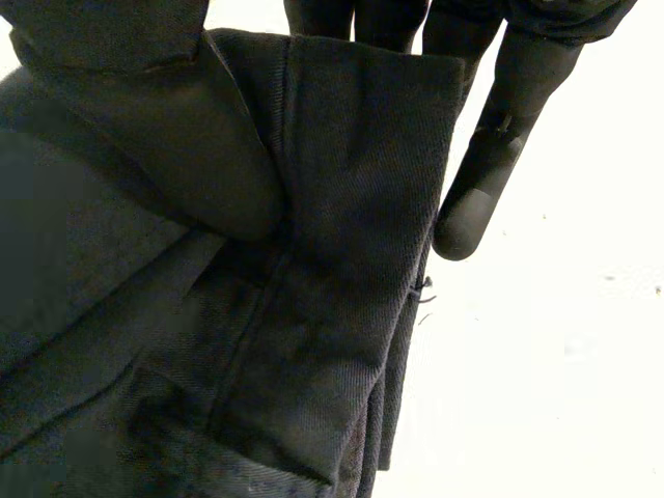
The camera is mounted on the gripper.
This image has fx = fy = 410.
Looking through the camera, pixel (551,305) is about 0.589 m away.
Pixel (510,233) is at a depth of 0.613 m.
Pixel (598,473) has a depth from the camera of 0.542 m.
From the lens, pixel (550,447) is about 0.559 m away.
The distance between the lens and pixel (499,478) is 0.566 m.
